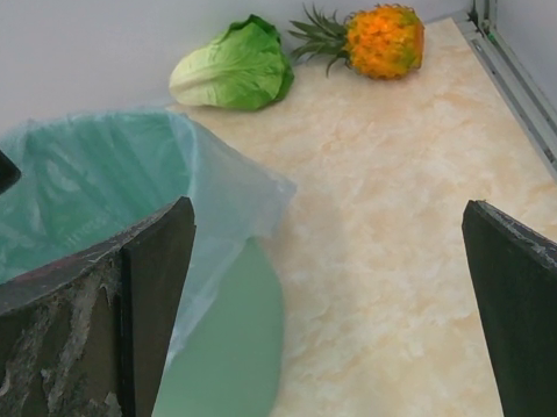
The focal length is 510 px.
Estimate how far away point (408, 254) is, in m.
0.552
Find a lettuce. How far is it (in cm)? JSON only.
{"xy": [233, 74], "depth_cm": 70.5}
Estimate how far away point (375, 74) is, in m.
0.700
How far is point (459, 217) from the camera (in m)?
0.568
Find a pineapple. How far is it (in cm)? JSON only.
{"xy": [376, 40], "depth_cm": 66.2}
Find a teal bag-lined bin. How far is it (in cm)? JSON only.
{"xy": [109, 164], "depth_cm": 42.0}
